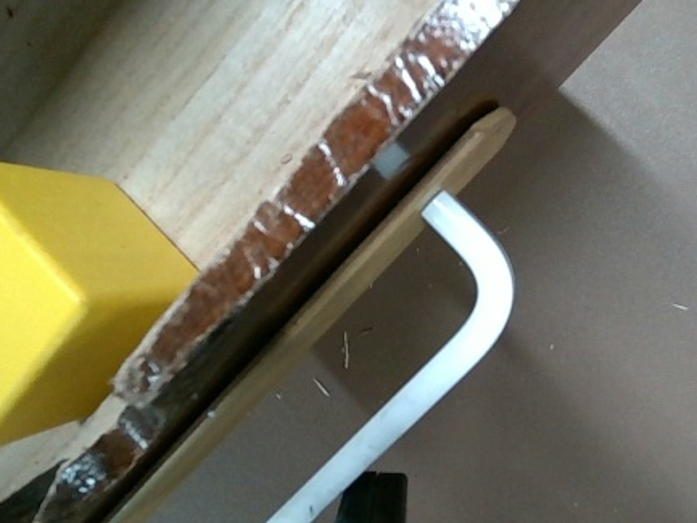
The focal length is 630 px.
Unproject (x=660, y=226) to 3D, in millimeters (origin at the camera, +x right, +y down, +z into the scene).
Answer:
(133, -15, 254)

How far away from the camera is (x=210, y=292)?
0.356 ft

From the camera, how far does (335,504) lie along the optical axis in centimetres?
21.5

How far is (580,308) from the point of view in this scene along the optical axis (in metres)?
0.265

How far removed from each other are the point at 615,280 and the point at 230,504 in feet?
0.722

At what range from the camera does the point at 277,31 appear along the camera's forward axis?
0.606 ft

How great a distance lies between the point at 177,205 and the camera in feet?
0.642

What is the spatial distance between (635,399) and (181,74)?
0.218 metres

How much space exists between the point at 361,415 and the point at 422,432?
0.031 m

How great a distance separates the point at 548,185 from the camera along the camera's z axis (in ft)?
0.886

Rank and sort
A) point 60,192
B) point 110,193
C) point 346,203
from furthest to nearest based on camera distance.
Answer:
1. point 110,193
2. point 60,192
3. point 346,203

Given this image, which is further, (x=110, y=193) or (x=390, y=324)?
(x=390, y=324)

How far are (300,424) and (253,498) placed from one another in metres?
0.048

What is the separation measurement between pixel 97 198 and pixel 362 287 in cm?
9.2

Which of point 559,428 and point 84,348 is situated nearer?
point 84,348

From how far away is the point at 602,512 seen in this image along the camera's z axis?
0.261 m

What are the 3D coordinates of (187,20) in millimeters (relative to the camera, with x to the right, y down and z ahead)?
(-48, -72, 194)

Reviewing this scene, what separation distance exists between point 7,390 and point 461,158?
0.367 ft

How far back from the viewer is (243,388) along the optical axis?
131 mm

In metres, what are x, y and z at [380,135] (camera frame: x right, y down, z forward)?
(0.005, -0.020, 0.098)

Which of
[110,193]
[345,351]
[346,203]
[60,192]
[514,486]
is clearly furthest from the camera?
[345,351]

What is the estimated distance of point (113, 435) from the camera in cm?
11.8

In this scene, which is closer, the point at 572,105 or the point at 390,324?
the point at 572,105
